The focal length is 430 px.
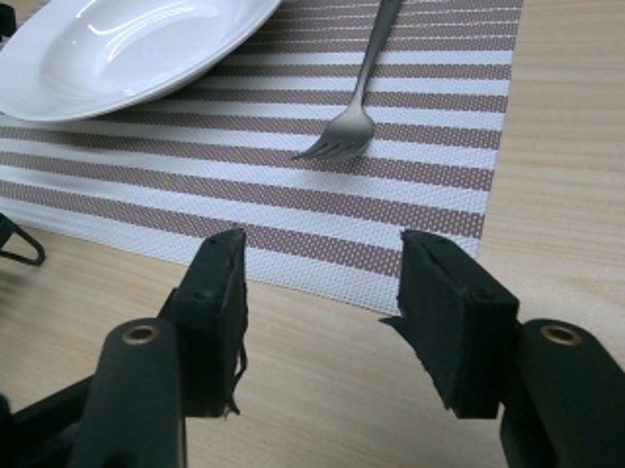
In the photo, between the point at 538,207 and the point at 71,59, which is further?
the point at 71,59

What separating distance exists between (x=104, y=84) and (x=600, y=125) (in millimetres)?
279

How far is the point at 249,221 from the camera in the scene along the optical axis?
0.615 ft

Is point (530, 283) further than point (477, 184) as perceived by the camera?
No

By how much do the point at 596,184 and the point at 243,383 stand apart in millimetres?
148

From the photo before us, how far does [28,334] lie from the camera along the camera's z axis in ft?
0.582

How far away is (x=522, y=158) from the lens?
0.577ft

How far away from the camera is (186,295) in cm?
7.3

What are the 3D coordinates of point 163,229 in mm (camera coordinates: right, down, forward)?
(-71, -2, 196)

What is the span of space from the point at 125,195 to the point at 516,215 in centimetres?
18.2

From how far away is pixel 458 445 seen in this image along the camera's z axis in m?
0.124

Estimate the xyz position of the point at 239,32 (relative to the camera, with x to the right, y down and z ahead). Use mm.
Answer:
(-38, -105, 217)

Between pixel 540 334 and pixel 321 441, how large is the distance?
0.279ft

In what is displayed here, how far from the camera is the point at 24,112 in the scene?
22.1cm

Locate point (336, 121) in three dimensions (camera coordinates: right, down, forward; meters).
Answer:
(0.012, -0.055, 0.209)

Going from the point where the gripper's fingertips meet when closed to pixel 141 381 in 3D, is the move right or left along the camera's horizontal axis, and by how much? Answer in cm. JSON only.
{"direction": "left", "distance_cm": 2.6}

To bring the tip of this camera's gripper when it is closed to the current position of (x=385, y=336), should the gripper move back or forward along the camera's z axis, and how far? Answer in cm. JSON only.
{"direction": "forward", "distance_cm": 3.3}

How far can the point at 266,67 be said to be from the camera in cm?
25.4

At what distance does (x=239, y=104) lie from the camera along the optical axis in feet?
0.783

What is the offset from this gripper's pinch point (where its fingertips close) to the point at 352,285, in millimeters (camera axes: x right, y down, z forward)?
(13, 11, 47)

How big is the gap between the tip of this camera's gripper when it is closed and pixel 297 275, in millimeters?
55

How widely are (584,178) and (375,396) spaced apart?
0.114 meters

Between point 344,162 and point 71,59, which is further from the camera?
point 71,59

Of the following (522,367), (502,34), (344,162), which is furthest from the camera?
(502,34)

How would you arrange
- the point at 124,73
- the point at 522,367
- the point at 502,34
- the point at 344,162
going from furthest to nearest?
the point at 124,73 > the point at 502,34 > the point at 344,162 > the point at 522,367

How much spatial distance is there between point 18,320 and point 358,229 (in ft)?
0.517

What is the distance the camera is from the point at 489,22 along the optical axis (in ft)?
0.758
